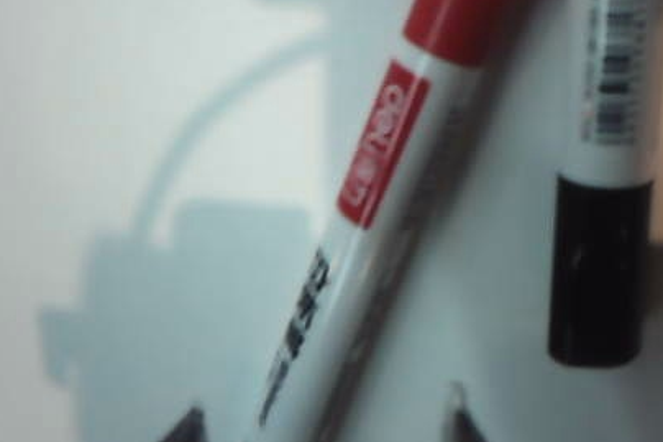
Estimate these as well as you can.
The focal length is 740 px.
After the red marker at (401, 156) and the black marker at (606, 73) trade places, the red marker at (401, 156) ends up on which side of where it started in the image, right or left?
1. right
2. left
1. right
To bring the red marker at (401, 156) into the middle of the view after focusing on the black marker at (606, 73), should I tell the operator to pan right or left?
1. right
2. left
2. left
